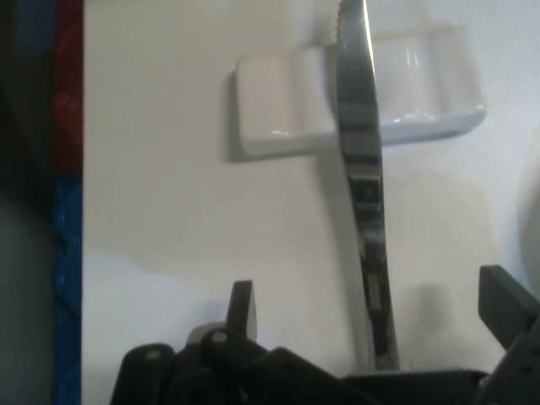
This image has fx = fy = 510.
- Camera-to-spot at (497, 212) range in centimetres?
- about 22.0 cm
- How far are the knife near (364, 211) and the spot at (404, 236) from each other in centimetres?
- about 2.2 cm
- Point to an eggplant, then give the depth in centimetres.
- This image doesn't seem to have an eggplant in it.
